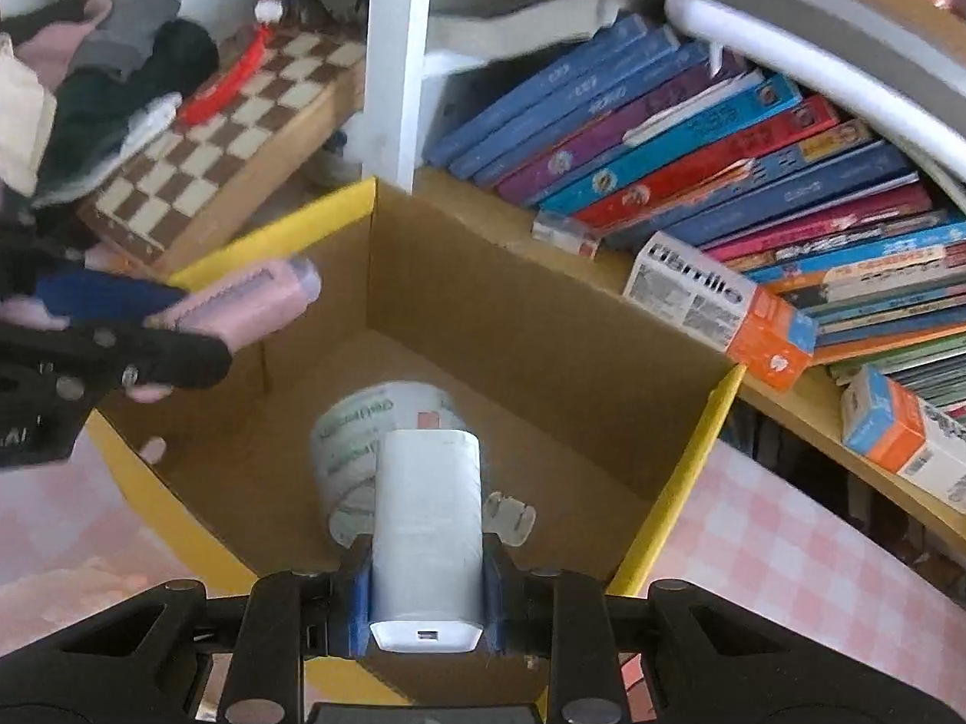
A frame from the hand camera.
**Question:** Compared to 5 cm, is the white charger at (428, 522) wider?
A) Yes B) No
**Answer:** B)

**Question:** What's the real length of the white charger at (428, 522), longest dimension?
A) 13 cm B) 8 cm C) 5 cm D) 3 cm
**Answer:** C)

**Question:** Between the tape roll at (358, 430) and the white charger at (428, 522), which is at greater depth?
A) the white charger B) the tape roll
**Answer:** B)

